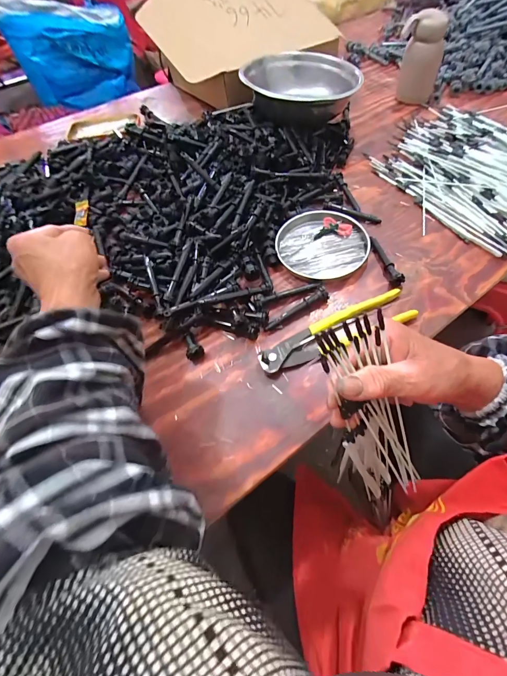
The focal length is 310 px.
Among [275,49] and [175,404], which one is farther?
[275,49]

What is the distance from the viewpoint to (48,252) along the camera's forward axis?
1.030ft

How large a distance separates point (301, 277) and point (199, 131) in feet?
1.113

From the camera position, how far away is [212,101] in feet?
2.183

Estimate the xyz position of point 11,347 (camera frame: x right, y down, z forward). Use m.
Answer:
(-0.169, 0.003, 0.254)

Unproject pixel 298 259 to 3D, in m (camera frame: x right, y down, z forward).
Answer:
(0.071, -0.120, 0.444)

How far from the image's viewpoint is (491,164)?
0.429 m

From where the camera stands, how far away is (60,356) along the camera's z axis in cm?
26.4

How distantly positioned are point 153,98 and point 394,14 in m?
0.767

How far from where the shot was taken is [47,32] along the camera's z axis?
4.077 ft

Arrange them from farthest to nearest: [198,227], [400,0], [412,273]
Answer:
[400,0], [198,227], [412,273]

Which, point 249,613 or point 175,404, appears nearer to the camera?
point 249,613

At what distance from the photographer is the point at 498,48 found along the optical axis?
1.887ft

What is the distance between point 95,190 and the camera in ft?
1.848

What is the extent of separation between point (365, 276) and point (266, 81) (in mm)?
479

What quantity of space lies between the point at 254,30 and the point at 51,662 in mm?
981

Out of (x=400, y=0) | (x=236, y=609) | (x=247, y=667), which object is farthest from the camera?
(x=400, y=0)

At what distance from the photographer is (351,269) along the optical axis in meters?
0.436

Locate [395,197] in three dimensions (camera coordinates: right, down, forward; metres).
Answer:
(0.244, -0.243, 0.483)

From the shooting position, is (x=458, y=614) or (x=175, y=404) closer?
(x=458, y=614)

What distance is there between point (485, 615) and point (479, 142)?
61.6 centimetres

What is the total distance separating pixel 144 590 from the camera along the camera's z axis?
0.491ft

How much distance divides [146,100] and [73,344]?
78.0cm
